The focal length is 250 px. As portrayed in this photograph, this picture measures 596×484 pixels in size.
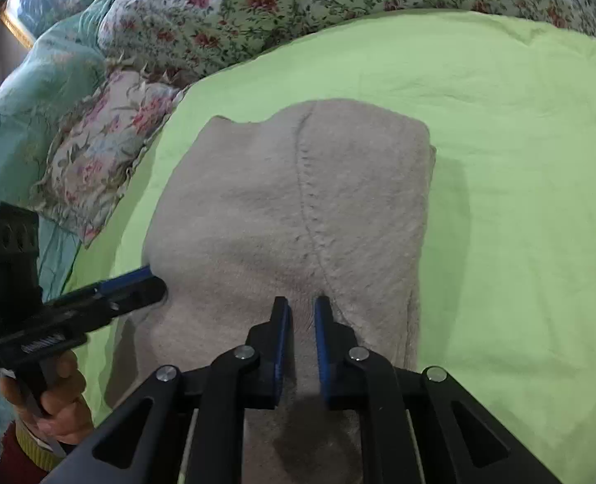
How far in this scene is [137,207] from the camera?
362mm

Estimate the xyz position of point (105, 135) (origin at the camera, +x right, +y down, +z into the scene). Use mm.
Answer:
(-409, -224, 388)

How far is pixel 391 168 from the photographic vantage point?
0.122m

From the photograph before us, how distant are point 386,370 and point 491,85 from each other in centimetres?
24.5

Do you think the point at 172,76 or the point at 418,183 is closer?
the point at 418,183

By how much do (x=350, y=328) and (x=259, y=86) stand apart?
1.081ft

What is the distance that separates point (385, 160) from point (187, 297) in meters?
0.138

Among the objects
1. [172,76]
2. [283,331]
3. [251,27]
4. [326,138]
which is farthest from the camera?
[172,76]

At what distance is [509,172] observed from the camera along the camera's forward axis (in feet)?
0.400

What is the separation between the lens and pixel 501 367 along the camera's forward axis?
0.086 meters

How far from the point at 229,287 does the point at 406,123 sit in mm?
140

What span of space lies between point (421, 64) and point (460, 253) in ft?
0.658

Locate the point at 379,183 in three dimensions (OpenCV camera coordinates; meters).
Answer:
(0.041, -0.030, 0.121)

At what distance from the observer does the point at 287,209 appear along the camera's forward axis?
0.427 feet

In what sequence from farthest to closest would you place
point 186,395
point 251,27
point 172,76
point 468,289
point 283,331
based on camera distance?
1. point 172,76
2. point 251,27
3. point 468,289
4. point 283,331
5. point 186,395

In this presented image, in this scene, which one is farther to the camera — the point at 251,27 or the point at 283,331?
the point at 251,27

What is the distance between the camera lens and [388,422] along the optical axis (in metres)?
0.048

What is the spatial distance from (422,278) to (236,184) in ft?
0.399

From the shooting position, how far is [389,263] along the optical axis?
10.9 centimetres

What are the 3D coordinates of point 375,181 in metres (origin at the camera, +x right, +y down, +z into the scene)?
(0.039, -0.031, 0.122)

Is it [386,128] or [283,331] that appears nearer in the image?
[283,331]

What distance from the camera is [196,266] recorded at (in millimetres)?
140

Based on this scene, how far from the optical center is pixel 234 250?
5.20 inches
